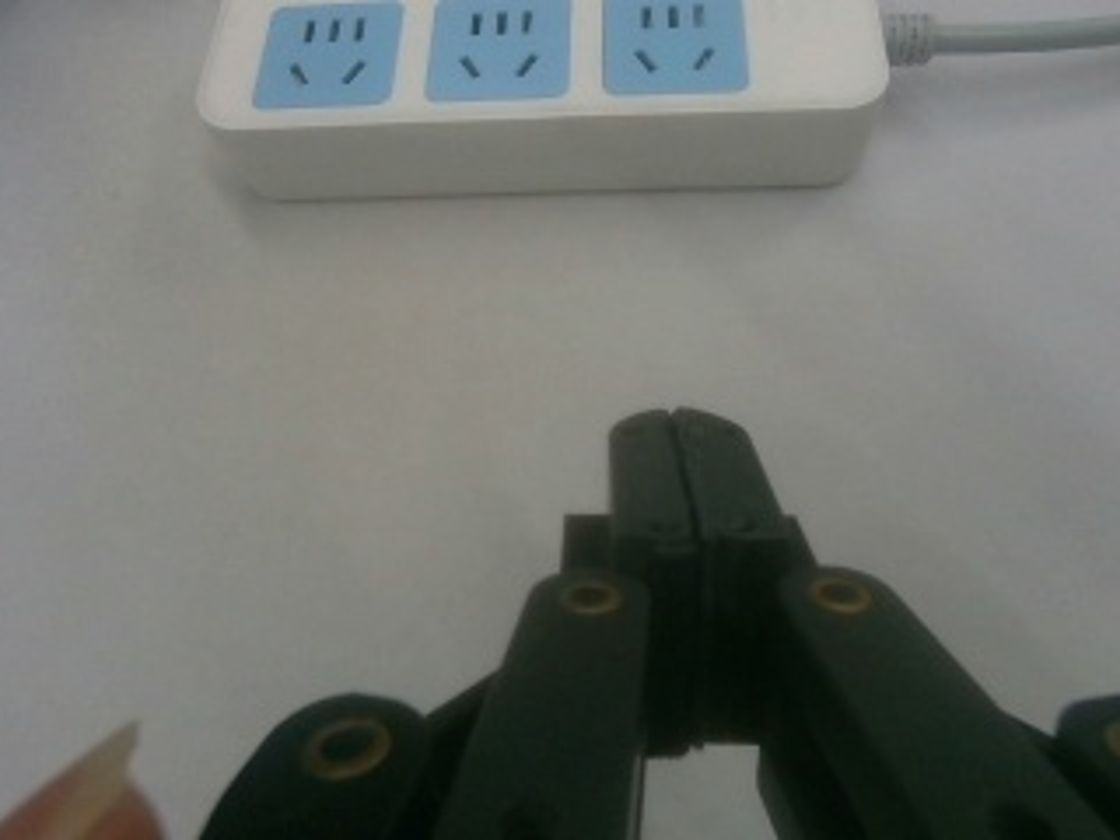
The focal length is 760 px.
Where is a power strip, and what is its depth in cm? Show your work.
Pixel: (418, 96)
Endpoints: (201, 99), (880, 99)
Size in the image = 880 - 201 = 679 px
True size: about 16.1 cm
Depth = focal length * true size / size in the image = 760 * 16.1 / 679 = 18.0 cm
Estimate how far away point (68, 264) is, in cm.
20.1
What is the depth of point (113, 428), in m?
0.183
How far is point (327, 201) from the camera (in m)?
0.203
